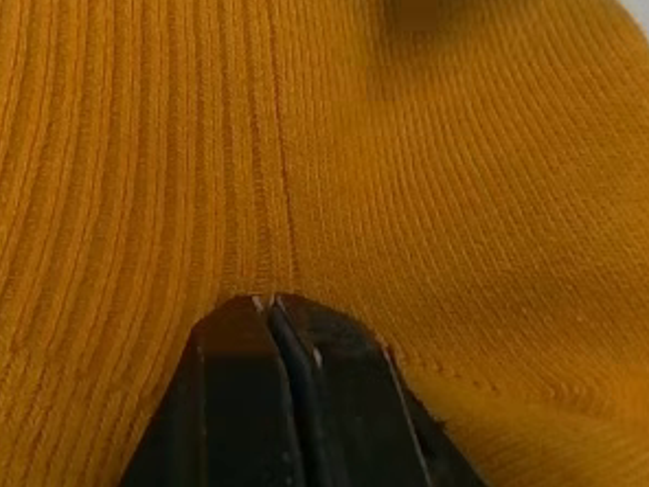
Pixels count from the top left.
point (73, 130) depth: 9.9 cm
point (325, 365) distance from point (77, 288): 3.1 cm
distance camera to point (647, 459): 8.3 cm
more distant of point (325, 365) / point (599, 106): point (599, 106)
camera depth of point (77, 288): 8.9 cm
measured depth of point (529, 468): 8.1 cm
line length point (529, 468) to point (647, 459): 1.1 cm
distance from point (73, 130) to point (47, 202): 1.1 cm
